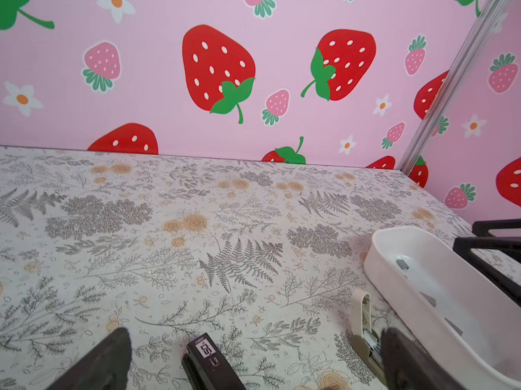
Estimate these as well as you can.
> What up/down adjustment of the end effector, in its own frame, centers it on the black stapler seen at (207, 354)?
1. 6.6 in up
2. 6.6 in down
2
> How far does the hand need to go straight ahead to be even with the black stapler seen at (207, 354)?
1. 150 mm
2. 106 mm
2
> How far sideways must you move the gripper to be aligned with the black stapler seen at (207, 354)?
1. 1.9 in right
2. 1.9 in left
2
